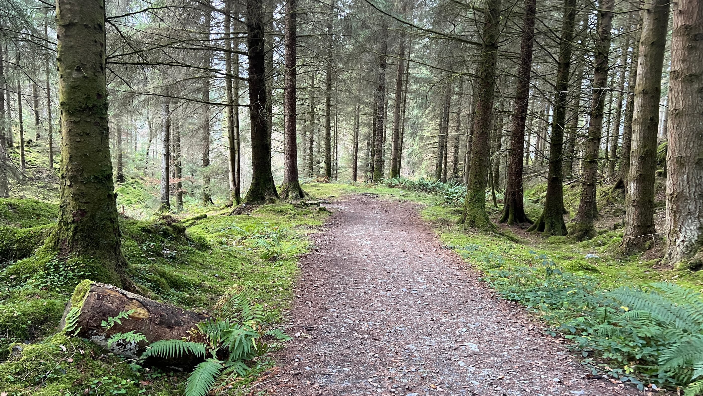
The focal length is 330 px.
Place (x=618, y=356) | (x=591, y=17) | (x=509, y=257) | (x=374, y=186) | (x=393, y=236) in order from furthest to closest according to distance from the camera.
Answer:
(x=374, y=186) → (x=591, y=17) → (x=393, y=236) → (x=509, y=257) → (x=618, y=356)

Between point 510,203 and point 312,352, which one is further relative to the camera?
point 510,203

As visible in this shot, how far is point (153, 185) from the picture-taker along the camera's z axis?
808 inches

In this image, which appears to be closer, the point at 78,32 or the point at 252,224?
the point at 78,32

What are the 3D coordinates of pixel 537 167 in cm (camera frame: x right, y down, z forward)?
(1015, -164, 1780)

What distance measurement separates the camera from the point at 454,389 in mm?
2490

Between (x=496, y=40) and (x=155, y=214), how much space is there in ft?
40.8

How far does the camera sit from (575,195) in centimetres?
1406

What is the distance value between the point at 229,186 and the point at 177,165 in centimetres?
358

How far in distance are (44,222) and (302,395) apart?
404 cm

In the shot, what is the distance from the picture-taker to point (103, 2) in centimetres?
313

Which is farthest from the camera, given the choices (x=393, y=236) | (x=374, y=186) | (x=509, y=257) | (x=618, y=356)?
(x=374, y=186)

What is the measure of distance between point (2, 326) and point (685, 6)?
8473 mm

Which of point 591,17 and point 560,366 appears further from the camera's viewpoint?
point 591,17

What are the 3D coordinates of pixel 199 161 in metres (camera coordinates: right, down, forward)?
(-9.67, -2.30, 20.77)

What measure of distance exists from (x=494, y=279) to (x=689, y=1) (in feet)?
16.0

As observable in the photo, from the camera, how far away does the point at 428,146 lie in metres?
25.2

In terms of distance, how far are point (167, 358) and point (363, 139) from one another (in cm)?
2852

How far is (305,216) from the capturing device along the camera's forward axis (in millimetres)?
10266

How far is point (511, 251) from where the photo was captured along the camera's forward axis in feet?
21.7

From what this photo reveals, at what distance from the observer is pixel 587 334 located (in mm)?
3051

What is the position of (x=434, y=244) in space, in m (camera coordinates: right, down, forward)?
(1.97, 1.09, 7.74)

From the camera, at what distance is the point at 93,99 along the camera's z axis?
3018 millimetres
